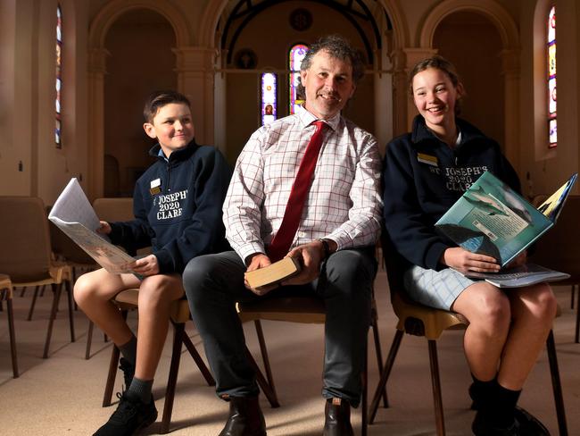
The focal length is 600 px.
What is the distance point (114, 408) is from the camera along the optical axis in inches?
101

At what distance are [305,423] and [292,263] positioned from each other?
2.72ft

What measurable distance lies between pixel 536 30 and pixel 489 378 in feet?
32.4

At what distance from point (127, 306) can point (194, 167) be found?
640 millimetres

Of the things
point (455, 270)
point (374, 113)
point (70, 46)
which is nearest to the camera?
point (455, 270)

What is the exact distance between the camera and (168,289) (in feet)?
7.51

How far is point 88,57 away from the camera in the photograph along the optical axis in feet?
36.0

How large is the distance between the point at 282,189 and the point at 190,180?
428 millimetres

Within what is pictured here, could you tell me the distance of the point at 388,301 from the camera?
18.2 ft

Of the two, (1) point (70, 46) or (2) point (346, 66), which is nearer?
(2) point (346, 66)

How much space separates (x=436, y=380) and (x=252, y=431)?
0.65 meters

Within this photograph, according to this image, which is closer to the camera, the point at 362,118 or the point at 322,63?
the point at 322,63

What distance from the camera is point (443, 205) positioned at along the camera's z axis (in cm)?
229

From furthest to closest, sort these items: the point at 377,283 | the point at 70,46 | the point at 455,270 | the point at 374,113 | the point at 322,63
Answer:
1. the point at 374,113
2. the point at 70,46
3. the point at 377,283
4. the point at 322,63
5. the point at 455,270

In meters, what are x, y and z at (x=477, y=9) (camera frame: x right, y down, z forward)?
(3.47, -3.84, 11.15)

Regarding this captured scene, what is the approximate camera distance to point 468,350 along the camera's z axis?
6.56ft

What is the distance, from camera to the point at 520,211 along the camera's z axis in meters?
1.92

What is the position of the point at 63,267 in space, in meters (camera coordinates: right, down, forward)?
(-1.36, 0.30, 3.62)

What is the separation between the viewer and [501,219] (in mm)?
1943

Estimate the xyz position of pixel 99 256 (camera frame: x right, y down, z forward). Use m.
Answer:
(-0.71, 0.14, 2.24)

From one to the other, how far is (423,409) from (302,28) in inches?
689

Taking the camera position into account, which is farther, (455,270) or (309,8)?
(309,8)

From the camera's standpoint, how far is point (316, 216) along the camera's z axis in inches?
92.2
